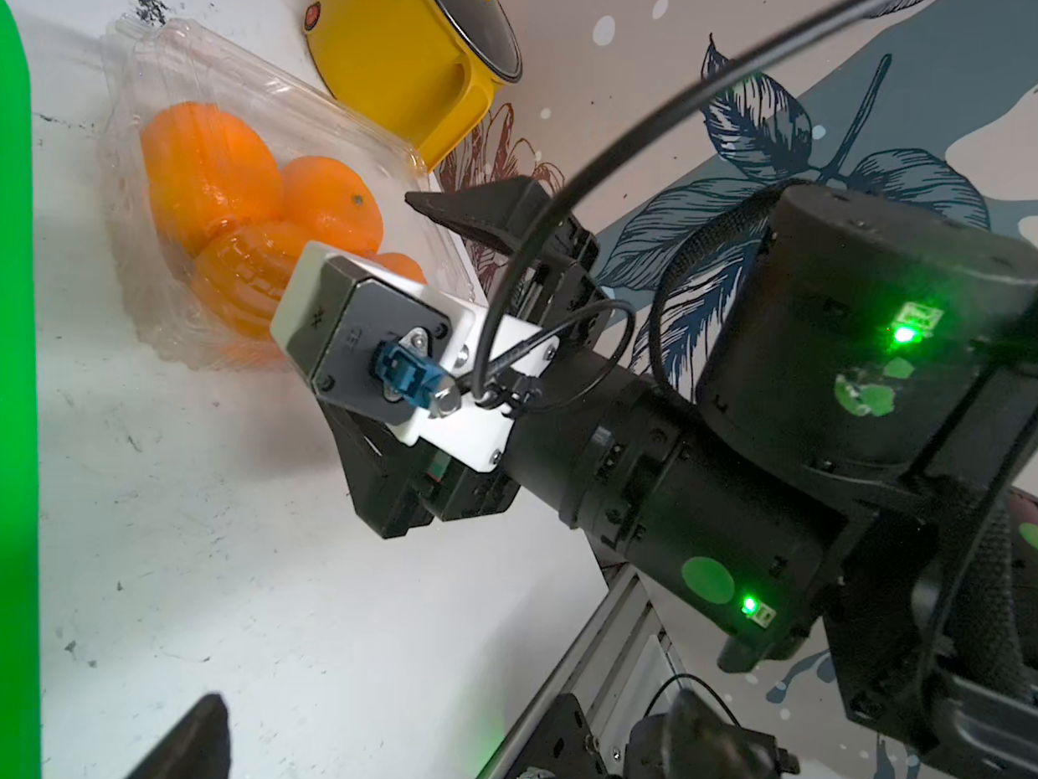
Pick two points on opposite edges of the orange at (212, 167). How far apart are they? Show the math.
Physical size: about 6.7 cm
Opposite edges: (149, 196), (265, 143)
Size in pixels = sqrt((265 - 149)^2 + (196 - 143)^2) = 128 px
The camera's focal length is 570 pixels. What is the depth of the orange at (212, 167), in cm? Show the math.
Depth = focal length * physical size / size in pixels = 570 * 6.7 / 128 = 29.8 cm
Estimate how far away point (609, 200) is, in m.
0.552
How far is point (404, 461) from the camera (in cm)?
21.9
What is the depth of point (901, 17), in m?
0.404
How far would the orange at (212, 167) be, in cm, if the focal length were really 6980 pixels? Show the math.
Depth = focal length * physical size / size in pixels = 6980 * 6.7 / 128 = 365.4 cm
